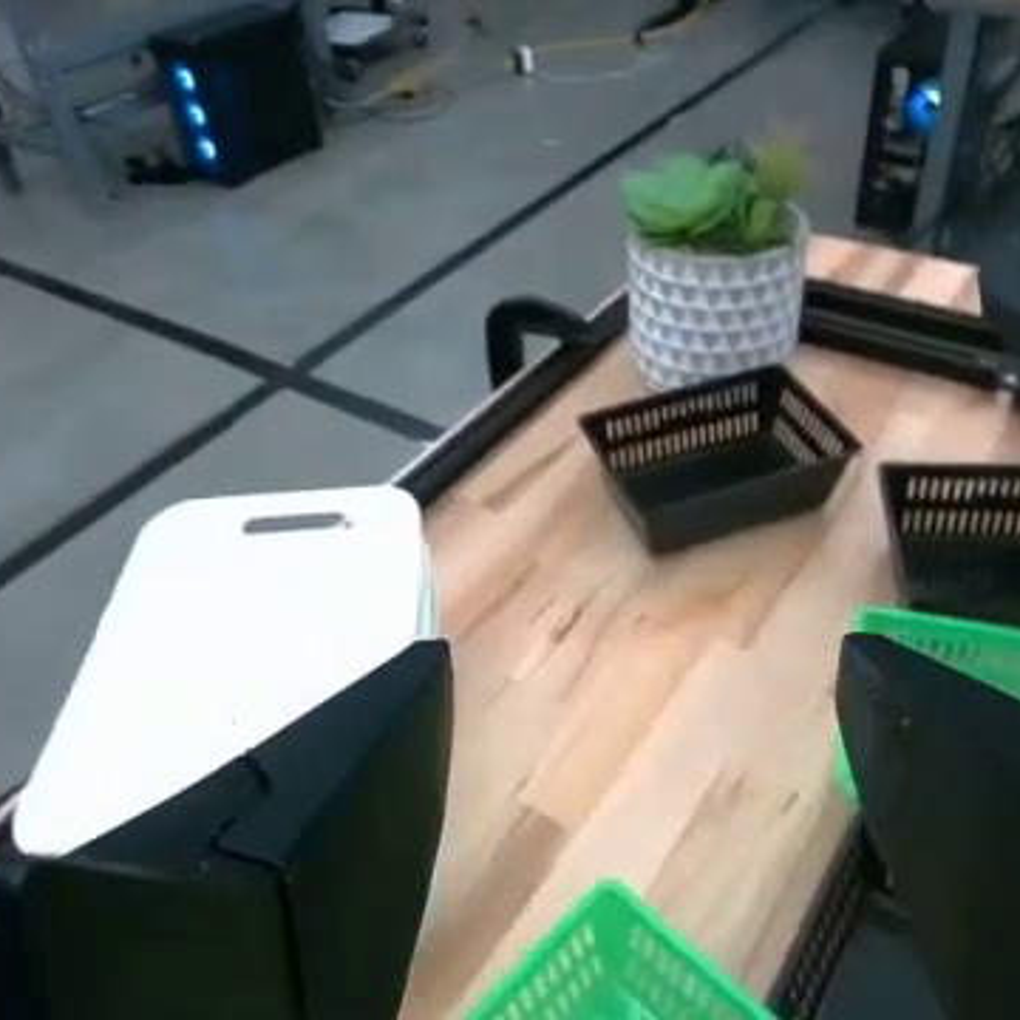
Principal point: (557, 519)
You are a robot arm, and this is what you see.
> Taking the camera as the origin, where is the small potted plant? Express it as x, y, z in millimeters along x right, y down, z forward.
(109, -212, 640)
